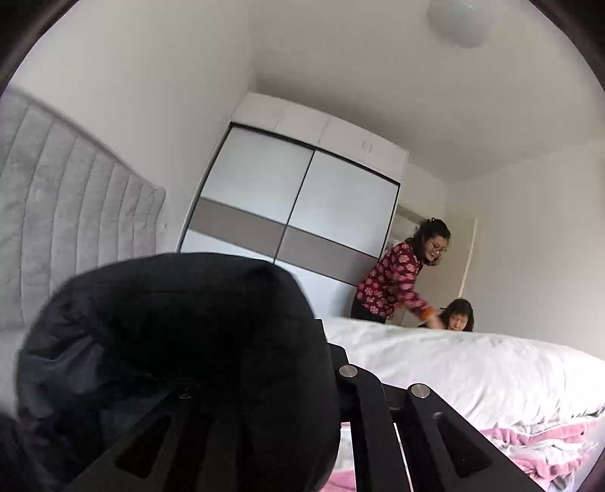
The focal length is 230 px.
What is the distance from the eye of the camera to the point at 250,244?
1861mm

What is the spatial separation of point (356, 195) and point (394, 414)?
6.946 feet

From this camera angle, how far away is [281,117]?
6.028ft

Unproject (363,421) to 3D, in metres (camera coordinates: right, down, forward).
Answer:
(0.017, 0.047, 0.055)

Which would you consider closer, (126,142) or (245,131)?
(126,142)

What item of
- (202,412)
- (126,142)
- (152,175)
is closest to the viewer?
(202,412)

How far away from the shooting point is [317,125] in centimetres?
189.9

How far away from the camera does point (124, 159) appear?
0.746 meters

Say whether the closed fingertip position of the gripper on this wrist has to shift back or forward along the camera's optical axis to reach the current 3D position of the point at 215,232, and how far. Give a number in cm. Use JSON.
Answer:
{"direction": "forward", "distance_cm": 167.8}

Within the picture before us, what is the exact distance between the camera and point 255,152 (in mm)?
1852

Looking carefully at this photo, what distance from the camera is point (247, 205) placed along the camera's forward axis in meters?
1.851

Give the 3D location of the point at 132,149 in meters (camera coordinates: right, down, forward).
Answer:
(-0.798, -0.527, 0.770)

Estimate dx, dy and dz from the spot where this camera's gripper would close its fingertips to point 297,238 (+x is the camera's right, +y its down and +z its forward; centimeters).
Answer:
(-5.1, -23.7, 179.9)

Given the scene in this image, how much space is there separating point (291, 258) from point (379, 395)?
73.12 inches

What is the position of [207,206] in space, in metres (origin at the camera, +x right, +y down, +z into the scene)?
(-0.798, -0.465, 1.785)

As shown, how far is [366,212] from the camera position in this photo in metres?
2.053

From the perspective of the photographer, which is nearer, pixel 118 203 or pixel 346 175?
pixel 118 203

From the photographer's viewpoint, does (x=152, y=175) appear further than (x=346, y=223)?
No

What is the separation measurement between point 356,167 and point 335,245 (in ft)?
2.522

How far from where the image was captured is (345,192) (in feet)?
6.569

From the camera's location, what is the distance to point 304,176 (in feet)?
6.338

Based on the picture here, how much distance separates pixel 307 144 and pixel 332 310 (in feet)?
4.911

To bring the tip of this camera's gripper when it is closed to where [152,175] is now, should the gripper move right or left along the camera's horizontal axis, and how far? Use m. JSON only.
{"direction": "left", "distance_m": 0.845}

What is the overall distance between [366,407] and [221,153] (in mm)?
2133

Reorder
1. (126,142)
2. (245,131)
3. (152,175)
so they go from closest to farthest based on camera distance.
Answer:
(126,142), (152,175), (245,131)

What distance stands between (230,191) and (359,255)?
1242 mm

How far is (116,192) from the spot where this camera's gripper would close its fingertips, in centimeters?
103.6
